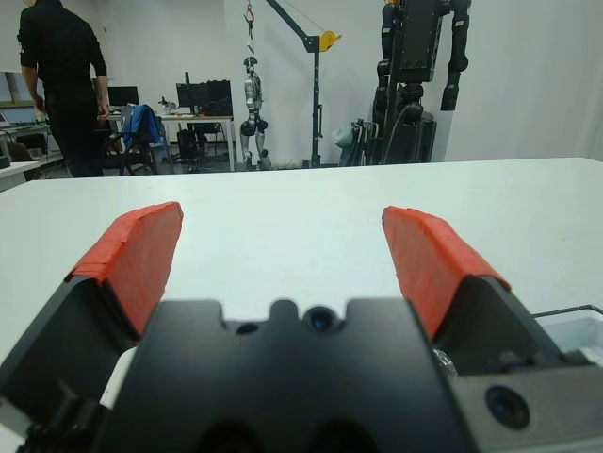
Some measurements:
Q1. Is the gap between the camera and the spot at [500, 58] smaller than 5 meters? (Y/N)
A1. Y

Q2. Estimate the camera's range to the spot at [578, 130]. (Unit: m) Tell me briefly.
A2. Seen from the camera, the spot at [578, 130] lies at a depth of 2.25 meters.

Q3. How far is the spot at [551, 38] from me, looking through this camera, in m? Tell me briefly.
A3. In camera coordinates, the spot at [551, 38] has a depth of 2.03 meters.

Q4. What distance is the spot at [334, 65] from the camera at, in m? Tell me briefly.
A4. Relative to the camera, the spot at [334, 65] sits at a depth of 2.37 meters.

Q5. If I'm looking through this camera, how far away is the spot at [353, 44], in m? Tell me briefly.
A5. The depth of the spot at [353, 44] is 2.30 meters.

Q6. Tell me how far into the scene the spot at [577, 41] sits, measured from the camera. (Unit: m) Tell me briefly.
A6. In this image, the depth of the spot at [577, 41] is roughly 2.01 meters.

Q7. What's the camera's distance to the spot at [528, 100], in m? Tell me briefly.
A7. The distance from the camera to the spot at [528, 100] is 2.22 meters.

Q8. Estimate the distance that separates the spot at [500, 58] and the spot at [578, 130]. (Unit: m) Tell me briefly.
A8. The distance separating the spot at [500, 58] and the spot at [578, 130] is roughly 0.91 meters.

